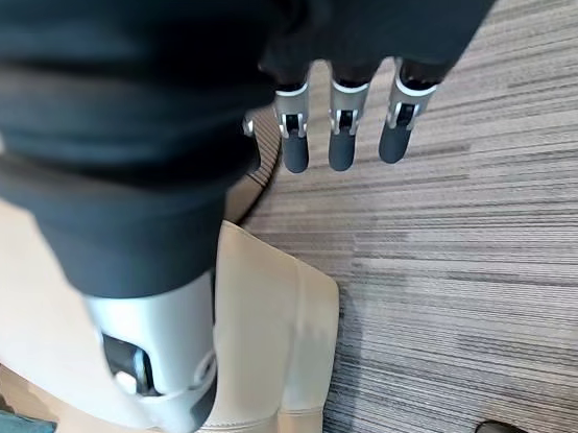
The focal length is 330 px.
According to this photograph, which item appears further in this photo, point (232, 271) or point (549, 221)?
point (549, 221)

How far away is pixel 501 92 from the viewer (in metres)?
0.675

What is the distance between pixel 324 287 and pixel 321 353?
124 mm

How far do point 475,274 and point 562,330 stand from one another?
0.141 m

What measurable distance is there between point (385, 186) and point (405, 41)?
681 mm

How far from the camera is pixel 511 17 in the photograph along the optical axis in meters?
0.716

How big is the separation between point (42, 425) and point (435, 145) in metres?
0.848

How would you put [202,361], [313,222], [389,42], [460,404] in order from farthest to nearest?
[313,222]
[460,404]
[202,361]
[389,42]

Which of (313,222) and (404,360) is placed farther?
(313,222)

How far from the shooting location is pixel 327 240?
0.748 metres

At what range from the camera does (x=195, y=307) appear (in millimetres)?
84

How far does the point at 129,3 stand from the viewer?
0.040 meters

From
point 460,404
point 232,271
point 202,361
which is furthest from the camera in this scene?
point 460,404

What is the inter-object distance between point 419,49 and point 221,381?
38.8cm

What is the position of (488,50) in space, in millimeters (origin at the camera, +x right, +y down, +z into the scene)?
(414, -344, 717)

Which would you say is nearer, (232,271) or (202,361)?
(202,361)

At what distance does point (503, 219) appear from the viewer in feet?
1.970

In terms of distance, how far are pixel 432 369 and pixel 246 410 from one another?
0.353 meters

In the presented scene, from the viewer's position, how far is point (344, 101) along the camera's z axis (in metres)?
0.157

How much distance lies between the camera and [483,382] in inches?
21.05

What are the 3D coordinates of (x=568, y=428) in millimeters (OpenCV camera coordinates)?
(402, 306, 467)

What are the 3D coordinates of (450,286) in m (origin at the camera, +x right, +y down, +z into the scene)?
(0.293, 0.128, 0.605)

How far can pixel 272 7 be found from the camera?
0.055 m
